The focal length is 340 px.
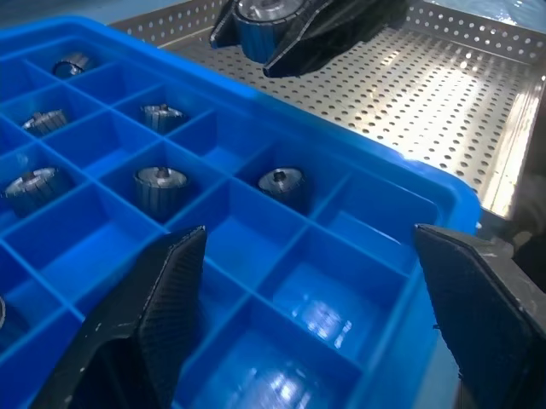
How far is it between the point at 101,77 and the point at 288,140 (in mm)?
171

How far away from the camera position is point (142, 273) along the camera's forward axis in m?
0.072

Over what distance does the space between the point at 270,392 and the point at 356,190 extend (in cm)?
12.8

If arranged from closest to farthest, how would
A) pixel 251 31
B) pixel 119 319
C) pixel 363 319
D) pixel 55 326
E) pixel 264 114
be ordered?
pixel 119 319, pixel 55 326, pixel 251 31, pixel 363 319, pixel 264 114

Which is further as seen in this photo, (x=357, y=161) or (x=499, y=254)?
(x=357, y=161)

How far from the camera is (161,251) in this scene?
7.9 centimetres

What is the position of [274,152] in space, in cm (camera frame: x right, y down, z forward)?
(0.3, -3.9, 24.0)

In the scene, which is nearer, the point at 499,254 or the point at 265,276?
the point at 499,254

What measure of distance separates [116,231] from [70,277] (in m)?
0.037

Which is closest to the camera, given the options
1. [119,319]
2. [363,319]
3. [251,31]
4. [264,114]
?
[119,319]

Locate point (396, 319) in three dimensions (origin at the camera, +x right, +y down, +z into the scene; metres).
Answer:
(0.052, 0.046, 0.137)

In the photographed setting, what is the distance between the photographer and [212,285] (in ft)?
0.584

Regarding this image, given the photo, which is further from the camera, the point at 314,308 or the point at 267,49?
the point at 314,308

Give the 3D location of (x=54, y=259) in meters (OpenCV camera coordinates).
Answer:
(-0.125, 0.030, 0.194)

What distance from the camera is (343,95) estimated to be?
41.0 cm

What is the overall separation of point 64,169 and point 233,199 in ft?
0.354

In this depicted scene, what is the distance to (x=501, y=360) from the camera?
0.210 feet

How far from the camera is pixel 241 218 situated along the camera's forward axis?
0.222 meters

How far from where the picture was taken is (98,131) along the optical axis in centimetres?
24.2

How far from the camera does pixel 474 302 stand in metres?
0.072

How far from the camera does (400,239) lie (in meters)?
0.218

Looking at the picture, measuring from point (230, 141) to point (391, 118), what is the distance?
21.4 cm

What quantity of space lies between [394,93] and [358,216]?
0.265m
